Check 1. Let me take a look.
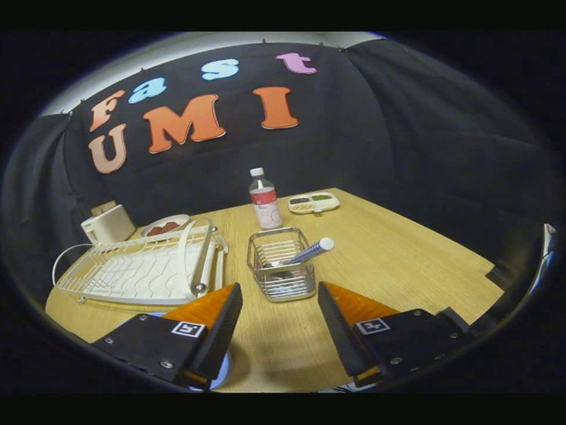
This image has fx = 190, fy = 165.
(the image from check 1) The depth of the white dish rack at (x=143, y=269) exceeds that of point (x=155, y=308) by 12.1cm.
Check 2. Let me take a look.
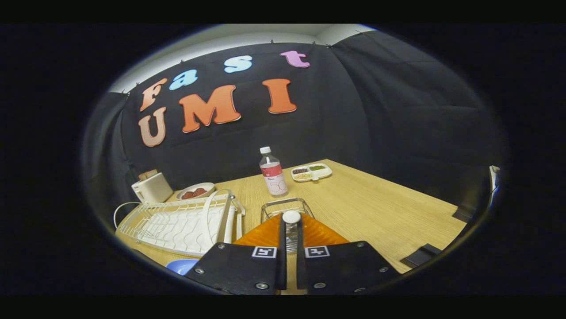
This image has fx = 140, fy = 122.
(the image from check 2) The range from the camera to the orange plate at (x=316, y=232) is 9.9cm.
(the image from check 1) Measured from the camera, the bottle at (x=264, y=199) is 45.2cm away.
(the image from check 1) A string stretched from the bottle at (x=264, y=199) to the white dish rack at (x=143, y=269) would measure 36.2cm.
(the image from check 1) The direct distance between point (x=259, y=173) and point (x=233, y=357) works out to 41.3cm.
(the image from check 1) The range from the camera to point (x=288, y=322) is 22.9cm.
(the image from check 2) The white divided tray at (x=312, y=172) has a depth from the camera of 58.3cm.
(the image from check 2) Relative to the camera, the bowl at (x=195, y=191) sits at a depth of 55.4cm.
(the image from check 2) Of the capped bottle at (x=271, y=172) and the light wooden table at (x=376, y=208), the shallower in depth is the light wooden table.
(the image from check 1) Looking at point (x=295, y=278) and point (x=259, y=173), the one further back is point (x=259, y=173).
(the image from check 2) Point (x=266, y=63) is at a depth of 61.8cm.
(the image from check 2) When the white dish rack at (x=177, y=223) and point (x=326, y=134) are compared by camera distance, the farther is point (x=326, y=134).
